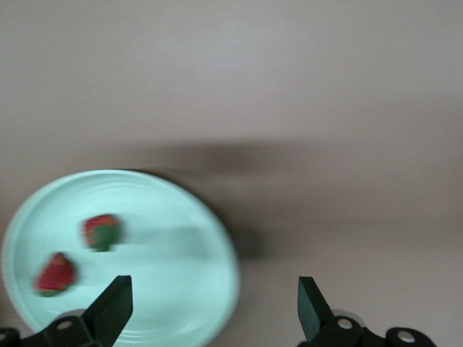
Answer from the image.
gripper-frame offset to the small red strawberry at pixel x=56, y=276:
left: 0.148 m; down: 0.034 m; forward: 0.081 m
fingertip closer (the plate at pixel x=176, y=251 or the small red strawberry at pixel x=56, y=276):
plate
